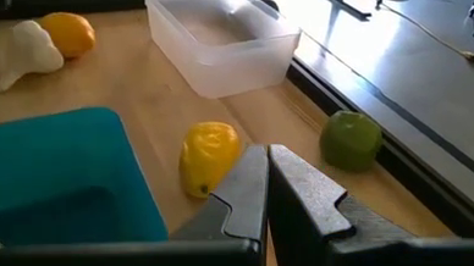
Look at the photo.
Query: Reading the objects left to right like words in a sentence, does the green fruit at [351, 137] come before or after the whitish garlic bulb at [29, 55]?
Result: After
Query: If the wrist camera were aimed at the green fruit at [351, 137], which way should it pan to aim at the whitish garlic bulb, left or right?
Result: Left
